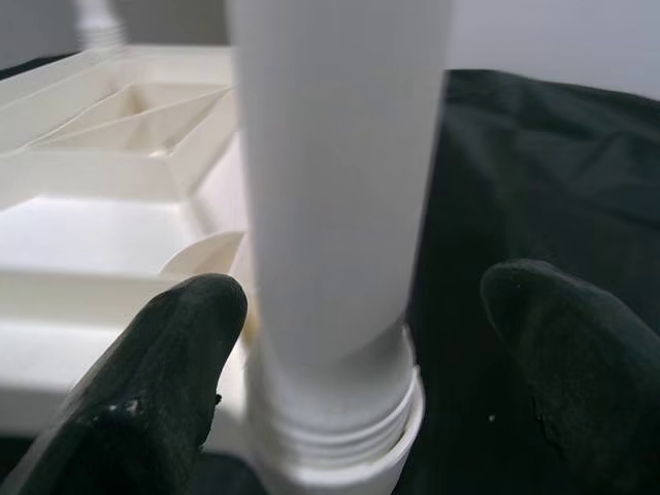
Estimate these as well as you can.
the spot at pixel (326, 369) z-depth: 89 millimetres
the spot at pixel (324, 326) z distance from camera: 85 millimetres
depth reading for the spot at pixel (134, 342): 65 millimetres
